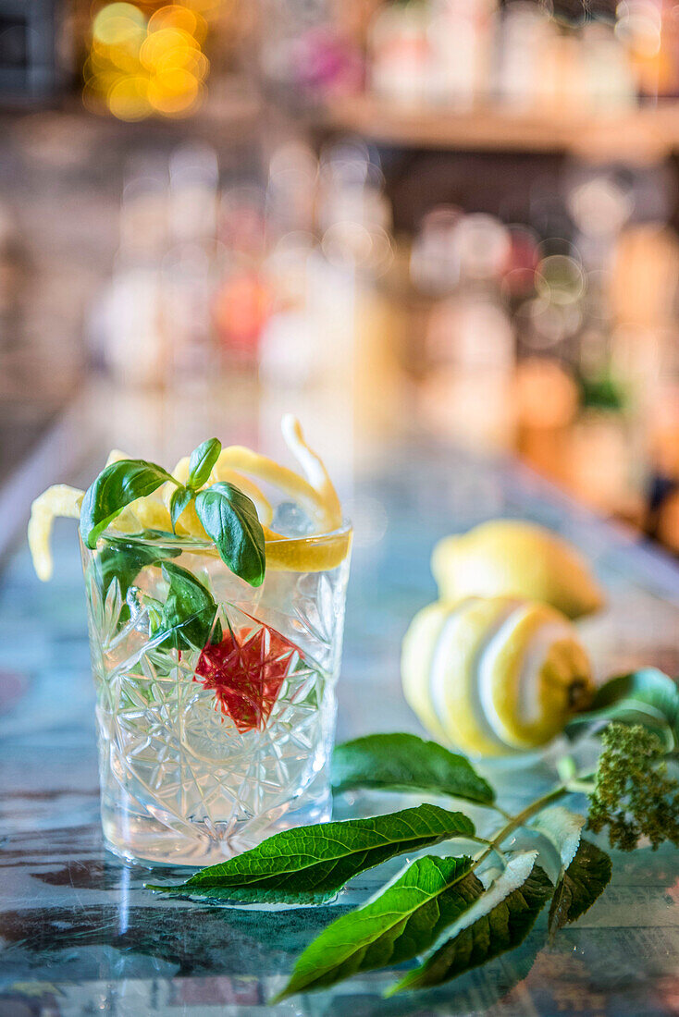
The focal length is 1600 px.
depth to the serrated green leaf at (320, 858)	47 centimeters.
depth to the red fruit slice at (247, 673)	50 centimeters.
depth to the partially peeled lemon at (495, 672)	58 centimeters.
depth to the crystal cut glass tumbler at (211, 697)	50 centimeters.
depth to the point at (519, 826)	53 centimeters.
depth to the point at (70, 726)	65 centimeters.
